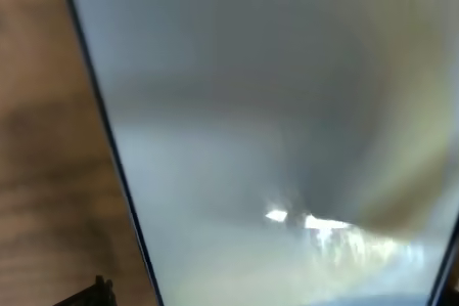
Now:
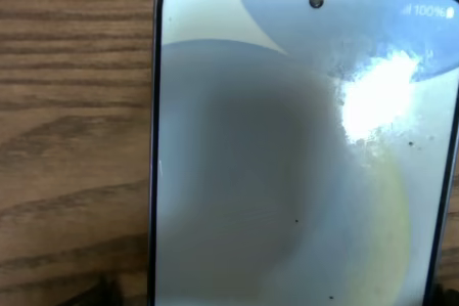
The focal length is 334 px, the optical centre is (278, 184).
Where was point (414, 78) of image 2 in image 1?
out of view
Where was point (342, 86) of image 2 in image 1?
out of view
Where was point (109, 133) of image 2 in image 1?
[25, 26]
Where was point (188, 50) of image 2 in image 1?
out of view
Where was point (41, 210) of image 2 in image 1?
out of view
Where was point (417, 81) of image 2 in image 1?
out of view
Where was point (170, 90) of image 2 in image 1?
out of view
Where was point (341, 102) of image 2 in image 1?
out of view
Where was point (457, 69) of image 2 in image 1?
out of view
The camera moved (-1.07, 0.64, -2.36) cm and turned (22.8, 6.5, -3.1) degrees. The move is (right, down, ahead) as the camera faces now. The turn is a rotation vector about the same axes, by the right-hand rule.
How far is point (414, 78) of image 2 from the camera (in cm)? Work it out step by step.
Same point in image 1: out of view, so can't triangulate
Estimated depth ≈ 8.1 cm
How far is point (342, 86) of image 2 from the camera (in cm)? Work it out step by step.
Same point in image 1: out of view, so can't triangulate
Estimated depth ≈ 8.1 cm
